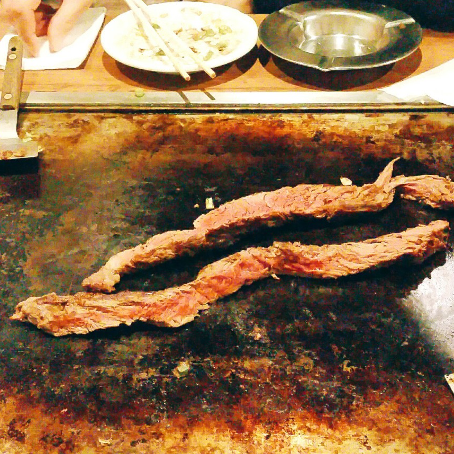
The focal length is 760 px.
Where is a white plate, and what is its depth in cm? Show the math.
Pixel: (156, 64)
Edges: (101, 42), (257, 29)
Size in pixels = √((257 - 101)² + (42 - 29)²) = 157 px
True size ≈ 15.9 cm
Depth = focal length × true size / size in pixels = 760 × 15.9 / 157 = 77.0 cm
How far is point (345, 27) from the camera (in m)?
0.80
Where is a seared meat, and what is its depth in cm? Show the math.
Pixel: (225, 282)
Edges: (14, 318), (446, 233)
Size in pixels = √((446 - 14)² + (318 - 233)²) = 440 px
True size ≈ 33.1 cm
Depth = focal length × true size / size in pixels = 760 × 33.1 / 440 = 57.2 cm
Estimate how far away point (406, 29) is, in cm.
76.1
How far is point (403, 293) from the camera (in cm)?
57.2
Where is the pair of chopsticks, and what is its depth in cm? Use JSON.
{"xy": [164, 37], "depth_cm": 75.7}
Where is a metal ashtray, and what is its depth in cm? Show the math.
Pixel: (340, 34)
Edges: (259, 33), (421, 36)
Size in pixels = √((421 - 259)² + (36 - 33)²) = 162 px
True size ≈ 16.8 cm
Depth = focal length × true size / size in pixels = 760 × 16.8 / 162 = 78.8 cm
